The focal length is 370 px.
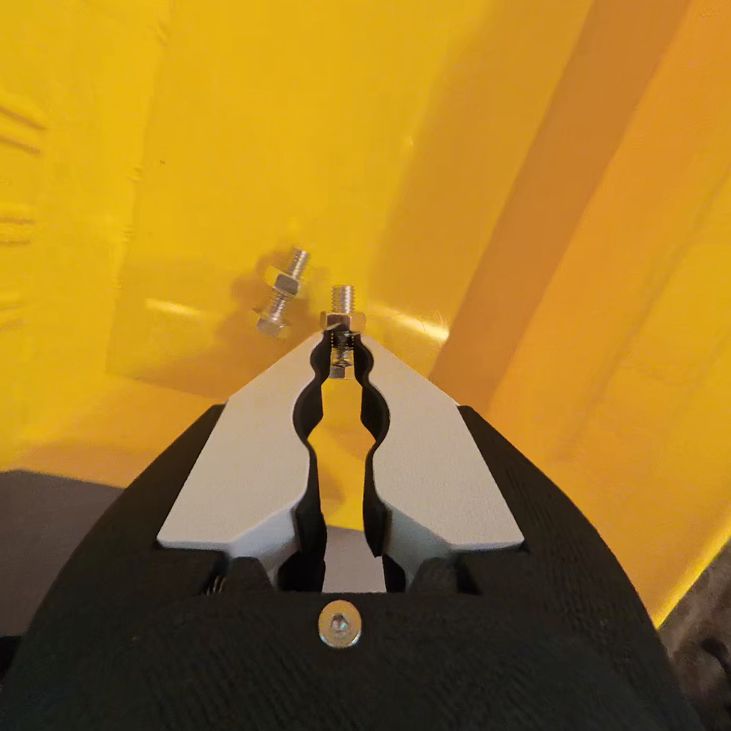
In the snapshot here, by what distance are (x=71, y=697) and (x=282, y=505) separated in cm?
3.6

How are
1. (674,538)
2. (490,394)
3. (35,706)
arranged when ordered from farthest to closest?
(490,394)
(674,538)
(35,706)

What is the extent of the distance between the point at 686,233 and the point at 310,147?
139 millimetres

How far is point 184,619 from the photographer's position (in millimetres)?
49

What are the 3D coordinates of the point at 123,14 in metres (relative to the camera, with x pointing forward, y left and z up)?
(0.104, 0.071, 0.102)

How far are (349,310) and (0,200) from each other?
0.10m

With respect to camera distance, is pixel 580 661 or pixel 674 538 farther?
pixel 674 538

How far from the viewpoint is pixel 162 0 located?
0.12 m

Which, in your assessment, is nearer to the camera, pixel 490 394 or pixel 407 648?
pixel 407 648

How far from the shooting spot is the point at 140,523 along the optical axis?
65mm

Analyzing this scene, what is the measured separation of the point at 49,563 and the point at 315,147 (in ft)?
0.80

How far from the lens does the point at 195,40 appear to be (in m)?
0.13

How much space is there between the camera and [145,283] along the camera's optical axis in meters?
0.15

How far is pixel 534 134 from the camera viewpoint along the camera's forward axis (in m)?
0.16

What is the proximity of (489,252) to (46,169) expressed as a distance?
16.2cm

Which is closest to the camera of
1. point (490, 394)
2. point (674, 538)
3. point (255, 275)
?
point (674, 538)

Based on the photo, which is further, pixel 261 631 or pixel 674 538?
pixel 674 538

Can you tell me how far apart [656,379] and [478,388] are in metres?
0.08

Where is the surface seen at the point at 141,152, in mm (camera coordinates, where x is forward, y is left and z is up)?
(134, 85, 80)

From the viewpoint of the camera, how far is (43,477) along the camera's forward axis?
16.9 cm

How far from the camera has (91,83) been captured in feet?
0.33

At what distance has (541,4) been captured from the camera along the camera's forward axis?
14.6 cm

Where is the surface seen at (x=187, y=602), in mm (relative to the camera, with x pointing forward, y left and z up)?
(51, 26, -34)
